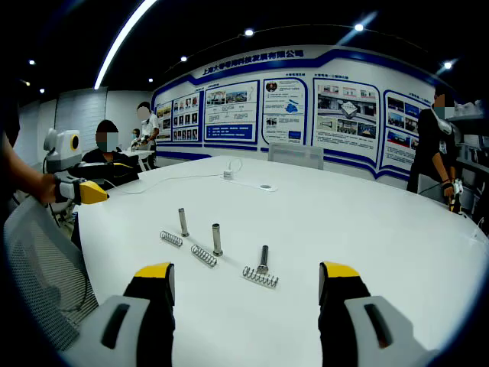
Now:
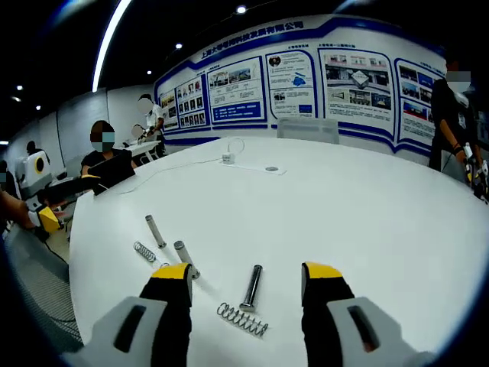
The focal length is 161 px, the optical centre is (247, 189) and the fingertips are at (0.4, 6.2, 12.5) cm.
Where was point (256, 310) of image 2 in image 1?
[268, 271]
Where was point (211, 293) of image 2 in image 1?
[233, 264]
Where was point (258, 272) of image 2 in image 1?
[266, 249]
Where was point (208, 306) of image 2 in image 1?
[232, 273]
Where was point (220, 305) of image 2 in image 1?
[244, 268]
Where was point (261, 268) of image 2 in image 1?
[267, 248]
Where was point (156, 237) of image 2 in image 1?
[182, 226]
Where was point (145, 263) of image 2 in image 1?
[173, 247]
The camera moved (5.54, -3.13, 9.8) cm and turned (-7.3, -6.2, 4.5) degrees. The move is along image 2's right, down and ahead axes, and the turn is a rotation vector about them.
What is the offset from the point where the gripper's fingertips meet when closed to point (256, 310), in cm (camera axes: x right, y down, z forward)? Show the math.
Match in image 1: (268, 271)
Lens distortion: too large to triangulate
Estimated depth ~ 13.2 cm
Right of the camera ~ 0.9 cm
Down from the camera ~ 12.5 cm
From the fingertips = (right, down, depth) - fingertips = (0.9, 12.5, 13.2) - (0.4, 6.2, 12.5) = (0.5, 6.3, 0.7) cm
Between the fingers? no
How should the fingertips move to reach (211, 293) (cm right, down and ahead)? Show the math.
Match in image 1: (233, 264)
Lens distortion: too large to triangulate
Estimated depth ~ 15.3 cm
Right of the camera ~ -4.1 cm
Down from the camera ~ 11.9 cm
From the fingertips = (right, down, depth) - fingertips = (-4.1, 11.9, 15.3) - (0.4, 6.2, 12.5) = (-4.5, 5.7, 2.8) cm
Between the fingers? no
